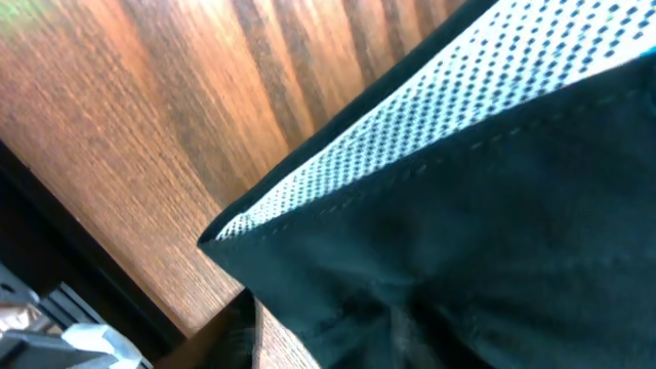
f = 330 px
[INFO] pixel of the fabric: (461, 286)
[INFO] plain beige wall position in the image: not in the image
